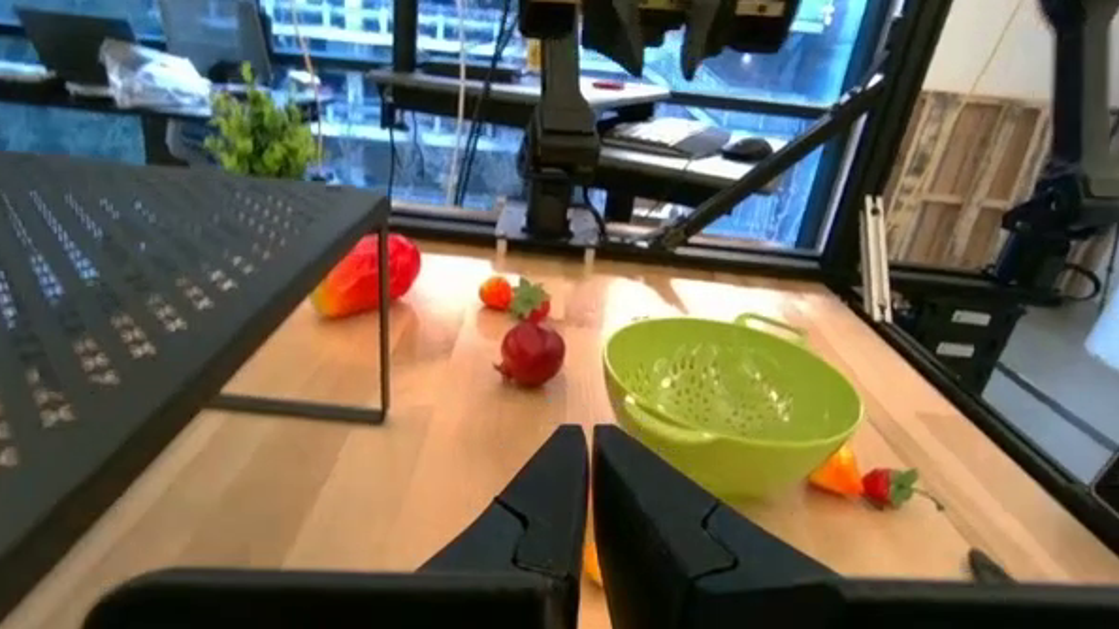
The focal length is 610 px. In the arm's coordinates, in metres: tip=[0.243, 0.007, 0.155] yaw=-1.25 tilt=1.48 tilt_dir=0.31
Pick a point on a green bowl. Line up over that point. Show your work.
Green bowl: at (731, 394)
Spot straight below the gripper: below the image
Gap right in the image ≈ 0.139 m
Gap up in the image ≈ 0.255 m
Image right, in the arm's axes = (cos(yaw), sin(yaw)) = (cos(-1.25), sin(-1.25)) = (0.315, -0.949)
Image up, in the arm's axes = (-sin(yaw), cos(yaw)) = (0.949, 0.315)
Move = gap right × image right + gap up × image up = 0.139 × (0.315, -0.949) + 0.255 × (0.949, 0.315) = (0.286, -0.052) m
New position = tip + move = (0.243, 0.007) + (0.286, -0.052) = (0.529, -0.045) m
Length of the move = √(0.286² + (-0.052)²) = 0.291 m
Lined up to begin with (within 0.02 m)? 0.291 ≥ 0.02, so no
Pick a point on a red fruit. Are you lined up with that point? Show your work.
Red fruit: at (530, 353)
Spot straight below the gripper: below the image
Gap right in the image ≈ 0.008 m
Gap up in the image ≈ 0.312 m
Image right, in the arm's axes = (cos(yaw), sin(yaw)) = (cos(-1.25), sin(-1.25)) = (0.315, -0.949)
Image up, in the arm's axes = (-sin(yaw), cos(yaw)) = (0.949, 0.315)
Move = gap right × image right + gap up × image up = 0.008 × (0.315, -0.949) + 0.312 × (0.949, 0.315) = (0.299, 0.091) m
New position = tip + move = (0.243, 0.007) + (0.299, 0.091) = (0.542, 0.098) m
Length of the move = √(0.299² + 0.091²) = 0.313 m
Lined up (within 0.02 m)? 0.313 ≥ 0.02, so no
